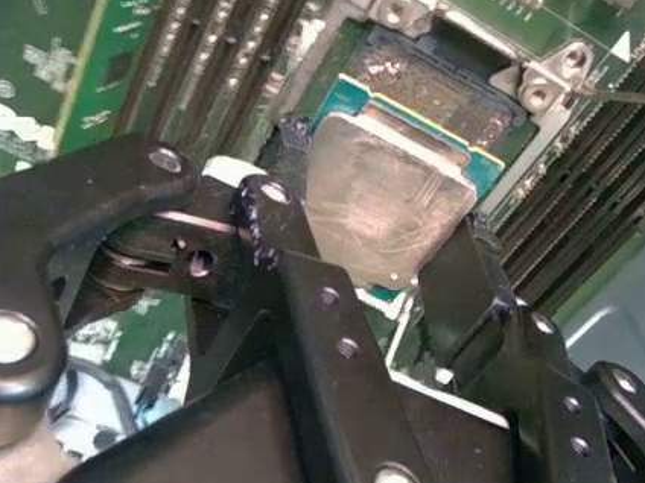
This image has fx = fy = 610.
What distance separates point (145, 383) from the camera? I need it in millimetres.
Close to 246 millimetres.
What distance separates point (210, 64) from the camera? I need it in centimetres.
16.7 centimetres or so.
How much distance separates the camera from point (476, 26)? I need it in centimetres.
Depth: 15.6 centimetres.
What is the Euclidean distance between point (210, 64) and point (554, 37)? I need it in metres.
It comes to 0.094 metres.
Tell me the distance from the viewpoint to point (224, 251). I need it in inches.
Depth: 4.1 inches.
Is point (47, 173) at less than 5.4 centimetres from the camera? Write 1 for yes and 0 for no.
0
